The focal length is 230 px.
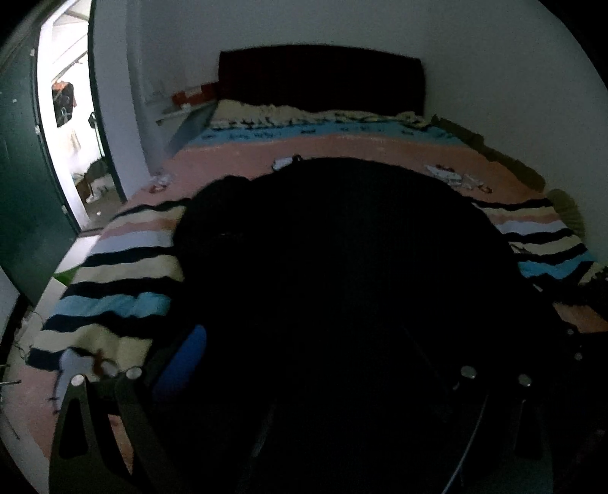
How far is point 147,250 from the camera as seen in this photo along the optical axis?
1.191 feet

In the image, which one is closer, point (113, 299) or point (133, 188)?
point (113, 299)

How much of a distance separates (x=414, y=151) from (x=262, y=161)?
2.148ft

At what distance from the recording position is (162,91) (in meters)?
0.977

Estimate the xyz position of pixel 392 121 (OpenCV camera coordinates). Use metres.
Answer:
(0.568, -0.829, 1.190)

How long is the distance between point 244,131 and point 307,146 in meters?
0.458

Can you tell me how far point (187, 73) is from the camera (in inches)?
46.51

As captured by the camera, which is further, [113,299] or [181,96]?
[181,96]

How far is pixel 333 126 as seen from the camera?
1090 mm

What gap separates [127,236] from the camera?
40.0 centimetres

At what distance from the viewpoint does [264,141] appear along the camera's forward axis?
35.92 inches

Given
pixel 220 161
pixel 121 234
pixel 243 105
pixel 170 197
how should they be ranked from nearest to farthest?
pixel 121 234 < pixel 170 197 < pixel 220 161 < pixel 243 105

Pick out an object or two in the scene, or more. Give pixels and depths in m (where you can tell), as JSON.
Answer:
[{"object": "dark red headboard", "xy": [321, 74], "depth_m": 1.224}, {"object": "large black garment", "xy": [342, 243]}, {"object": "bed", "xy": [342, 146], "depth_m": 0.834}]

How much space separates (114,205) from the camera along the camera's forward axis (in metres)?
1.643

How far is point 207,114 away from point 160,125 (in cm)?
36.0

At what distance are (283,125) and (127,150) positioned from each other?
0.904 m

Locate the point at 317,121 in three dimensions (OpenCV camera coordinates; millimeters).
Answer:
(100, -763, 1167)

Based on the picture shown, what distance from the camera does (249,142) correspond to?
0.909m
